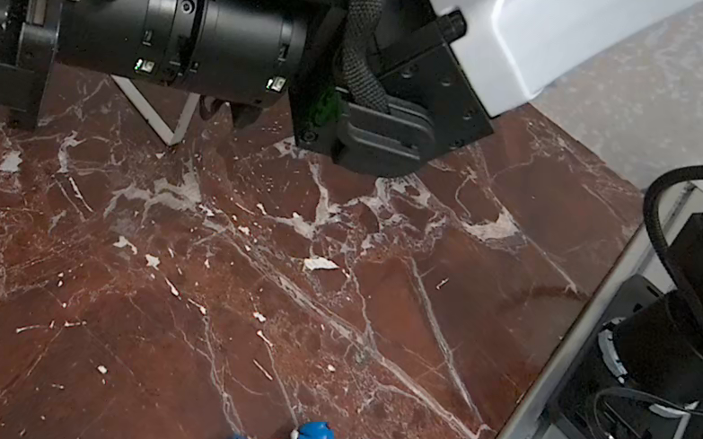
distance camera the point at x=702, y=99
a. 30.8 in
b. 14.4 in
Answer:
a. 30.8 in
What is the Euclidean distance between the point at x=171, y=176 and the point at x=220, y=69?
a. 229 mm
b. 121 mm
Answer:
a. 229 mm
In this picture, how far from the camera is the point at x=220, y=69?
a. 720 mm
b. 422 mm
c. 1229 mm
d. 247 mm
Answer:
d. 247 mm
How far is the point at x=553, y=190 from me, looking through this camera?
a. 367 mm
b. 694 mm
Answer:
b. 694 mm
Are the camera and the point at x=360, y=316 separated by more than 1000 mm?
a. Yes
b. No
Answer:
b. No
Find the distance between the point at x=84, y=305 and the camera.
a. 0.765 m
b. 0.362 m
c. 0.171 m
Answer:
b. 0.362 m
